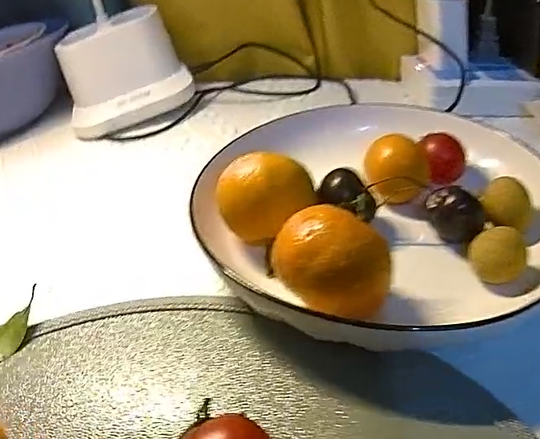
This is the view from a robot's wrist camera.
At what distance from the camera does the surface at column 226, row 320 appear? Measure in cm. 19.6 cm, roughly.
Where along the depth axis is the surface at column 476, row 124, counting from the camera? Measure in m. Somewhere near 0.263 m.
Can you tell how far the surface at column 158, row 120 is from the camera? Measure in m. Somewhere near 0.379 m.
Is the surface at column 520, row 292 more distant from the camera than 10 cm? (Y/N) Y.
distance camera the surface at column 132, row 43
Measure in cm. That's 37.9 cm.
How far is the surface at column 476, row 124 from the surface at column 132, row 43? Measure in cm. Looks like 26.7 cm.
